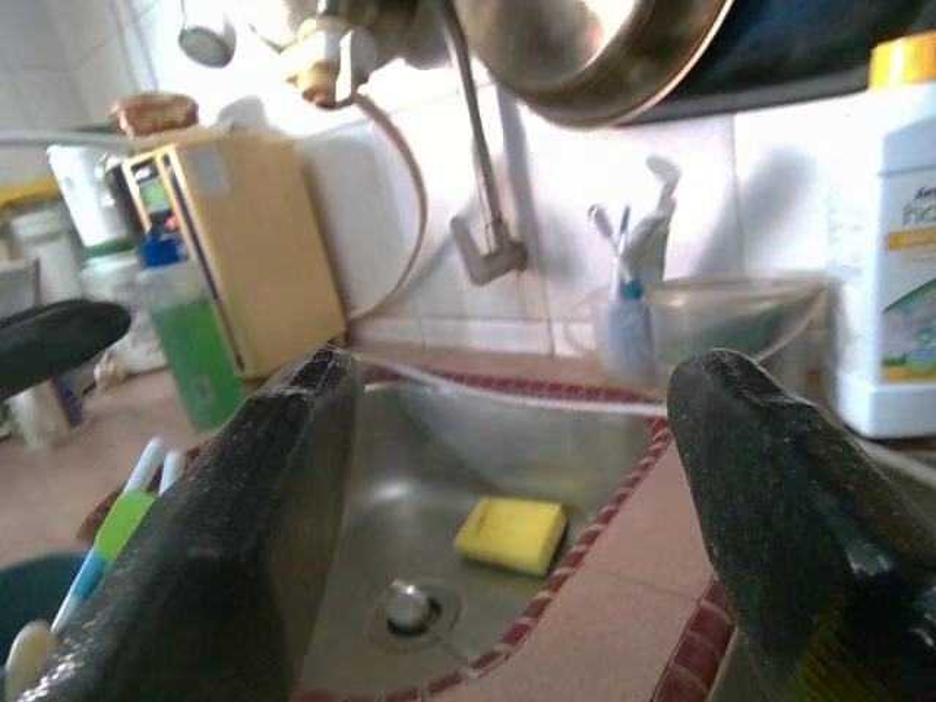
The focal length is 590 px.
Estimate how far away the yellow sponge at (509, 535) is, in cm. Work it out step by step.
True size ≈ 6.8 cm
Edge pixels: (502, 565), (519, 498)
Size in pixels = √((519 − 502)² + (565 − 498)²) = 69 px
Distance from the camera = focal length × true size / size in pixels = 590 × 6.8 / 69 = 58.1 cm
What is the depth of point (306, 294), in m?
0.741
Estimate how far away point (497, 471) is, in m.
0.613
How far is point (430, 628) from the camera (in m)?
0.514
